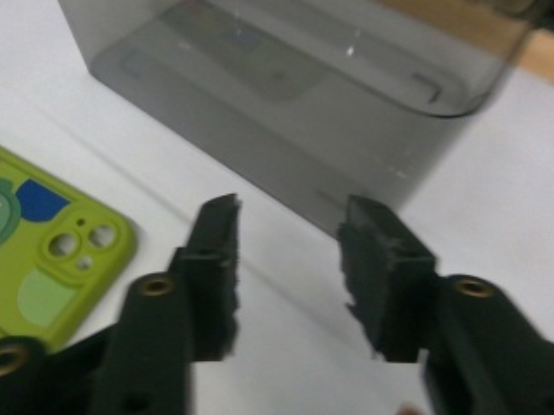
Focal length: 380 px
What's the depth of point (109, 140) in this frame (cm)? Leave out the unit. 22.1
Give me the depth of point (551, 320). (Unit: cm) Leave out the unit. 19.4
Which of point (355, 59) and point (11, 153) is at the front, depth-wise? point (11, 153)
Is distance camera to point (210, 45) smaller than 36 cm? Yes.
